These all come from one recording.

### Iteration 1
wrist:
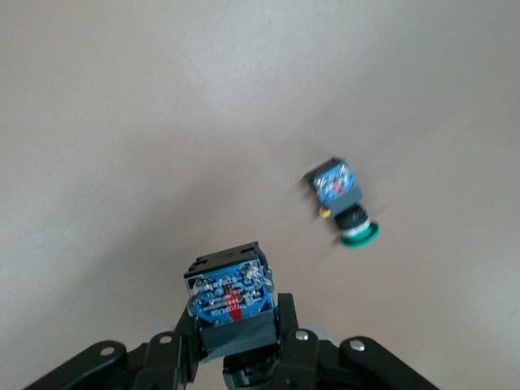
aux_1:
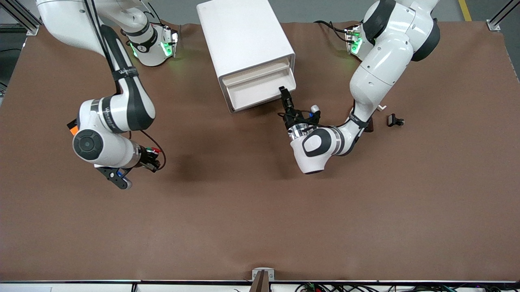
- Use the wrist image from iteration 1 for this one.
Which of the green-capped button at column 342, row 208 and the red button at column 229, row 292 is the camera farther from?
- the green-capped button
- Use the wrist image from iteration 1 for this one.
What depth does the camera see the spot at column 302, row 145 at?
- 286 mm

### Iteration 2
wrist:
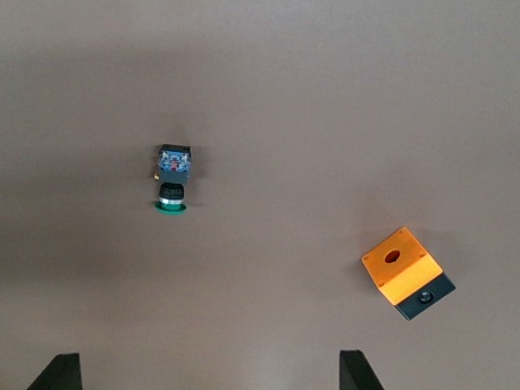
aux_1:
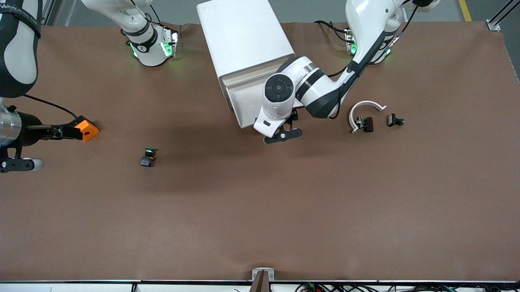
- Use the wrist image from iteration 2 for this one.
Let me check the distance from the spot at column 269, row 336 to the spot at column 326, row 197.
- 226 mm
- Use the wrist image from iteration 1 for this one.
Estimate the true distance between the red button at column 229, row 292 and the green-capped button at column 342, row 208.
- 171 mm
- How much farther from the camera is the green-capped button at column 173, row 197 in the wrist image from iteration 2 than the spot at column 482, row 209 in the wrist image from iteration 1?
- 184 mm
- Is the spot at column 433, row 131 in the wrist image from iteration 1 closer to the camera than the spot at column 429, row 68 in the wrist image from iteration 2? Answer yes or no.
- yes
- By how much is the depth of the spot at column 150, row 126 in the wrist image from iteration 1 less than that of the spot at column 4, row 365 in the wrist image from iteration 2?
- 355 mm
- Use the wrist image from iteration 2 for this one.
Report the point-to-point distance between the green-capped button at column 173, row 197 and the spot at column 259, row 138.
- 125 mm
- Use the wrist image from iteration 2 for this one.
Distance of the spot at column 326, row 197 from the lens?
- 561 mm
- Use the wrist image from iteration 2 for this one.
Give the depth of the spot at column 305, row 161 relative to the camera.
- 540 mm
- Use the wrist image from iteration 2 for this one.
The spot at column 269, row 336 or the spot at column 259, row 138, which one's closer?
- the spot at column 259, row 138
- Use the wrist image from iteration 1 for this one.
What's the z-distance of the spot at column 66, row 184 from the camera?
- 266 mm
